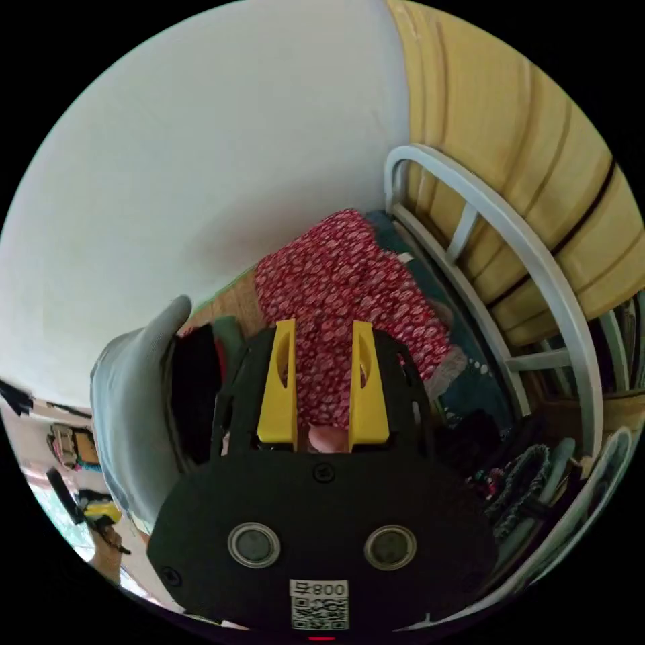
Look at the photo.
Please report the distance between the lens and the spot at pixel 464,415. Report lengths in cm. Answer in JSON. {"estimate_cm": 34.7}
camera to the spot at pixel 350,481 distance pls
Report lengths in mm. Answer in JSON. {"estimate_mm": 42}
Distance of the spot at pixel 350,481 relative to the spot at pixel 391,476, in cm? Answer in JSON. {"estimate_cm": 1.2}
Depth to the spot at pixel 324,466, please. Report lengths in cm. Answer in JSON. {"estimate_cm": 4.6}
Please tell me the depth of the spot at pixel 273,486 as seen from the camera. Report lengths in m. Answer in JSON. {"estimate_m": 0.040}
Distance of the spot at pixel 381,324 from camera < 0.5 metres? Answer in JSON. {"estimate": true}
